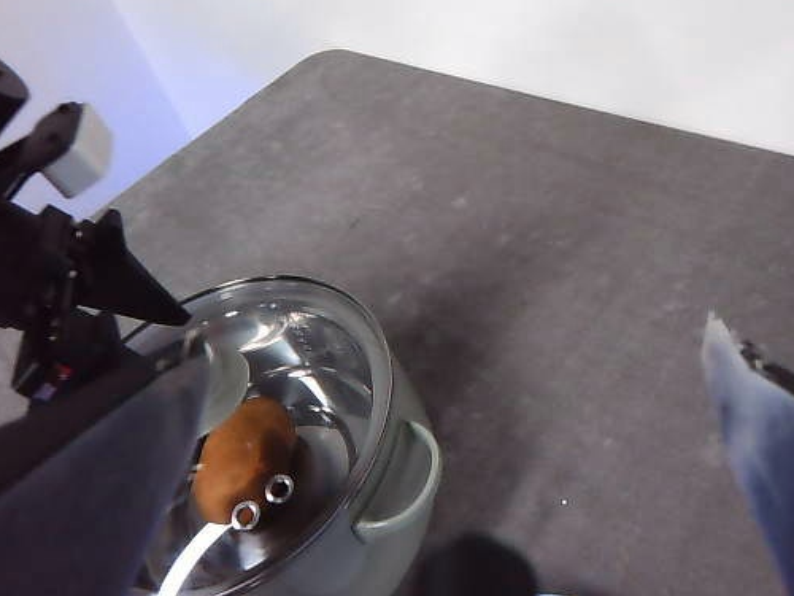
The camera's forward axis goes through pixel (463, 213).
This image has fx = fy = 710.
Please state where the orange-brown potato is relative to the camera as three numbers (x, y, z) in inches, using axes x right, y down, z forward. (-5.7, 6.2, 19.2)
